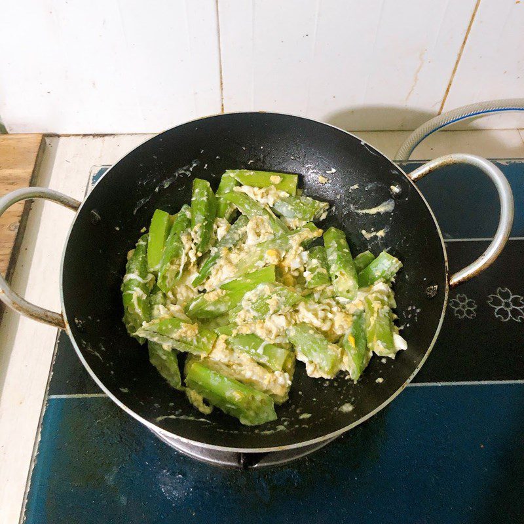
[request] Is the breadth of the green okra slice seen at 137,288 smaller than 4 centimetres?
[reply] yep
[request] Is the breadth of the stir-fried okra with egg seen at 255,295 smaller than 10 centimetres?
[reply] nope
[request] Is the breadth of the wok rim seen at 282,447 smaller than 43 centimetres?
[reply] yep
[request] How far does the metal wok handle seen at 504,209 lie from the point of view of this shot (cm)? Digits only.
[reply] 43.6
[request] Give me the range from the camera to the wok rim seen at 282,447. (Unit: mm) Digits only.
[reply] 404
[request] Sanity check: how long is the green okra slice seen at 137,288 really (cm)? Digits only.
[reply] 7.7
